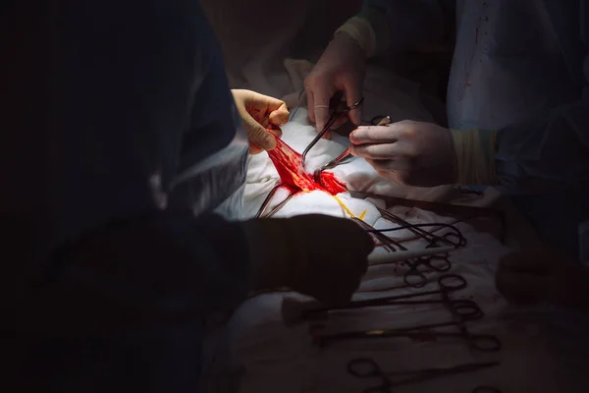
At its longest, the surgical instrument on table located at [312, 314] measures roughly 191 mm.
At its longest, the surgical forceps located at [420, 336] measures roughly 173 mm.
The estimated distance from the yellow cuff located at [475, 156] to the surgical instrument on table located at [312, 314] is 263 mm.
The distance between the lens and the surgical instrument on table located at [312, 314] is 732 mm.
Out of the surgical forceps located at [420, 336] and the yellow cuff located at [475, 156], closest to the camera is the surgical forceps.
